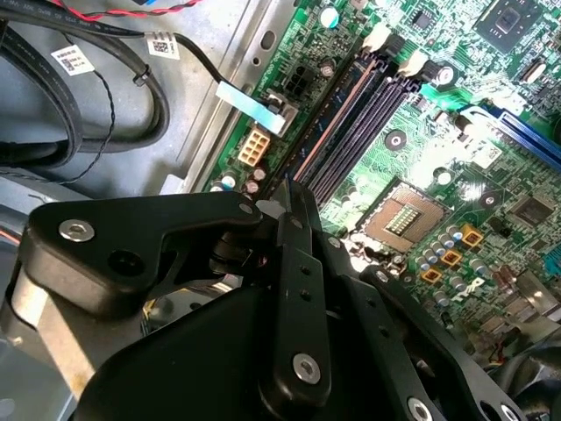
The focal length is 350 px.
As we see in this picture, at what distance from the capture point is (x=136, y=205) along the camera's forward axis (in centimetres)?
8.5

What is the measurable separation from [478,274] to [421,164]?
9.7 cm

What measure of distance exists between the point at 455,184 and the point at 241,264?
0.511 ft

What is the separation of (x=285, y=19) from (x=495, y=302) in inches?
9.67

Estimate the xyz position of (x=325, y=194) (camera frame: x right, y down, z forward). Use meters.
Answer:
(0.027, -0.009, 0.205)

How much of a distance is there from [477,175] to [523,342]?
132 millimetres

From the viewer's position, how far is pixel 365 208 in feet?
0.707

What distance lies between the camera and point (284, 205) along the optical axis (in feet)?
0.452

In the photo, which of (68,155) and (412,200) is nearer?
(68,155)

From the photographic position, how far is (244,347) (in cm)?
7.0

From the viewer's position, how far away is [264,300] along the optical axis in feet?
0.280

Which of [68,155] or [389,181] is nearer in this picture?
[68,155]

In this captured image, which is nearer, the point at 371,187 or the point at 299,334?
the point at 299,334

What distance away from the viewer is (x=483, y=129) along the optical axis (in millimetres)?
187

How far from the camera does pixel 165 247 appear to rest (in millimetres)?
86

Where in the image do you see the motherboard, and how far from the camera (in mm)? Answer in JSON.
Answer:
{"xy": [420, 149], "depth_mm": 195}

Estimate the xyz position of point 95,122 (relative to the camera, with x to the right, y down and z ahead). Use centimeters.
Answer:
(-10.8, -5.1, 20.2)

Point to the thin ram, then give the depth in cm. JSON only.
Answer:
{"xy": [321, 123], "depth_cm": 16.4}

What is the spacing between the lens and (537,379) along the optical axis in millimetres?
202
